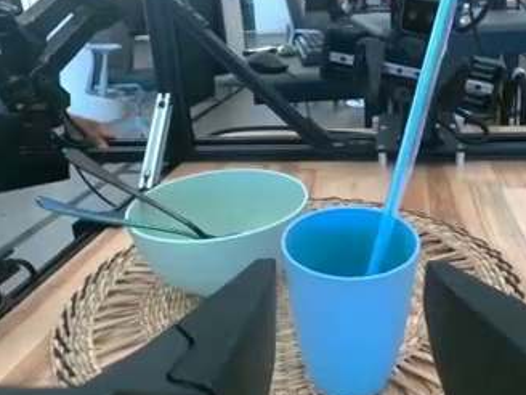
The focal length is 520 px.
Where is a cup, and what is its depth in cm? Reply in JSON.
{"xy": [350, 304], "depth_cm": 27.3}
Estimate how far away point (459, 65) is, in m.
0.528
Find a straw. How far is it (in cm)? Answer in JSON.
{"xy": [395, 195], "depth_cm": 29.2}
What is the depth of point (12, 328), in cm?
40.9
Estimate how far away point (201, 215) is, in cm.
49.2
